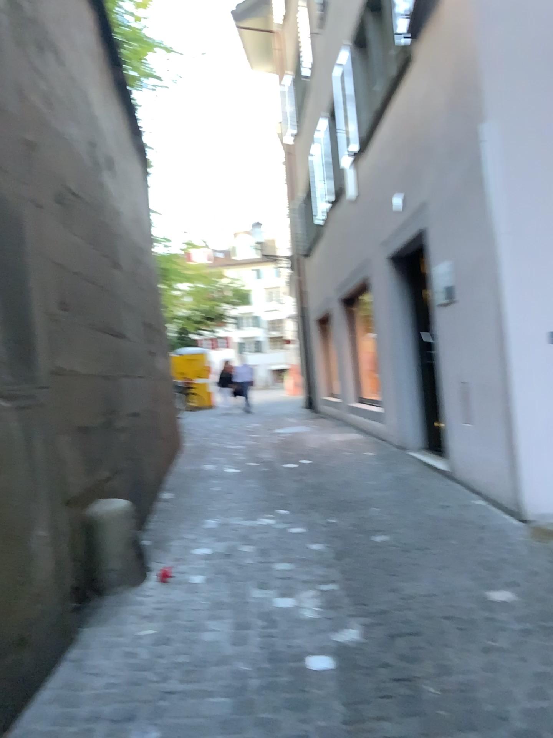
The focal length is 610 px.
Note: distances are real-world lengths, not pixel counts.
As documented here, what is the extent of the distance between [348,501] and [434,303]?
164 cm

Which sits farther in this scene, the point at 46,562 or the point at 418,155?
the point at 418,155

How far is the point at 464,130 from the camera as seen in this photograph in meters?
4.04

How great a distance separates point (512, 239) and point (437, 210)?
588 millimetres

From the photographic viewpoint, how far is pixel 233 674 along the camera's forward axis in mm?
2346

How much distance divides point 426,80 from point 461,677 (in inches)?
141

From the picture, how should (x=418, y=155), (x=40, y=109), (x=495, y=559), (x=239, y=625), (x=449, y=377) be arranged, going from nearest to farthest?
(x=239, y=625)
(x=40, y=109)
(x=495, y=559)
(x=449, y=377)
(x=418, y=155)

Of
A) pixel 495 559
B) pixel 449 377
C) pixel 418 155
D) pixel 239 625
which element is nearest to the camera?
pixel 239 625

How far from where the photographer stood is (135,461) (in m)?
4.02

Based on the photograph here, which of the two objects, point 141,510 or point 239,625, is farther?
point 141,510

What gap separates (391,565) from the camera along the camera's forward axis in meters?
3.33

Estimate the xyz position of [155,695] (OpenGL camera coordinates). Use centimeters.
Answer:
(-43, -121, -222)

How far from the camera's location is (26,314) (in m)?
2.35

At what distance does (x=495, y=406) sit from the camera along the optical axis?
408cm

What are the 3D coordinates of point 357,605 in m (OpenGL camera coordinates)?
(0.38, -1.14, -2.88)

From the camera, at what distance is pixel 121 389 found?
12.6 ft

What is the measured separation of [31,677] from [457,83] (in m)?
4.01

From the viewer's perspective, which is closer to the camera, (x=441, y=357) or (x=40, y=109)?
(x=40, y=109)

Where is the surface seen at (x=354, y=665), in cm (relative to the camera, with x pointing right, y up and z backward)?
(30, -116, -233)

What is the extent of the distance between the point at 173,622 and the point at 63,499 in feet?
2.61

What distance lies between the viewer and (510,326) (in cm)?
400

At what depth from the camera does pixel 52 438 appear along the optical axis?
2.49 metres

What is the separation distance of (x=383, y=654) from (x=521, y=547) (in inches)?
57.9
